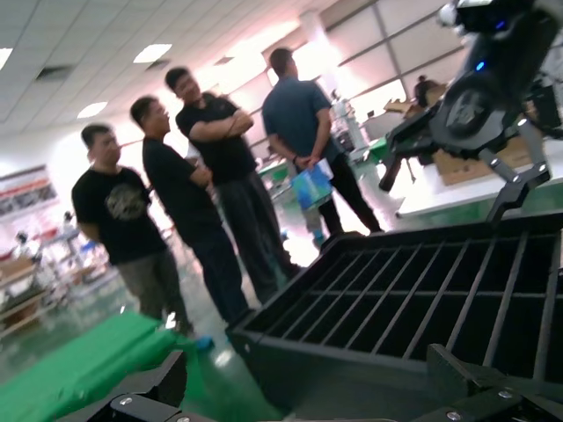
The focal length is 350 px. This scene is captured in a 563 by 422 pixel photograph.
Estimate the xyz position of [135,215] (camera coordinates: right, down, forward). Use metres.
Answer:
(-0.844, 0.037, 2.005)

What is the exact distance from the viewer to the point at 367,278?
1.925 feet

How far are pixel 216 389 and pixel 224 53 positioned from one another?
6038mm

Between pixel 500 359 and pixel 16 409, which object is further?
pixel 16 409

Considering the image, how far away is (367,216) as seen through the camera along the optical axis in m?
2.440

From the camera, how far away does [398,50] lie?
19.677 feet

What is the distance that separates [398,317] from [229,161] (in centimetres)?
182.7

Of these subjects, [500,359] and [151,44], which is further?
[151,44]

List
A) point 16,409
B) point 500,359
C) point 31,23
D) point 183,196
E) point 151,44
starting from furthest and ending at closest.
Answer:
point 151,44
point 31,23
point 183,196
point 16,409
point 500,359

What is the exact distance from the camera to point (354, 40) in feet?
20.534

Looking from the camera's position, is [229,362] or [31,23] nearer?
[229,362]

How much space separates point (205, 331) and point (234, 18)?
469.4 cm

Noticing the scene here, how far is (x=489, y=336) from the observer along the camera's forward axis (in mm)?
374

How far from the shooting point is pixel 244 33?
233.72 inches

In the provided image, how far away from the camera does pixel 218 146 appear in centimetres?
211.3

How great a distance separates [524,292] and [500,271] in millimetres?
69

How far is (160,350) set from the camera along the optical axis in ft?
3.283

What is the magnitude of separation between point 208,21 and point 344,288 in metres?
5.459

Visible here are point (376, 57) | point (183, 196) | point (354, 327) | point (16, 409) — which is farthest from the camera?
point (376, 57)

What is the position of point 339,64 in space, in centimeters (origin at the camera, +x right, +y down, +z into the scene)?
(112.8, -275.6, 653.8)

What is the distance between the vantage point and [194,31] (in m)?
5.195

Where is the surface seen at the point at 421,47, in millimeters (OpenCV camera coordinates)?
(2414, -2763, 5817)

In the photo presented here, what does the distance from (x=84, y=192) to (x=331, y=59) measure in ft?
18.791
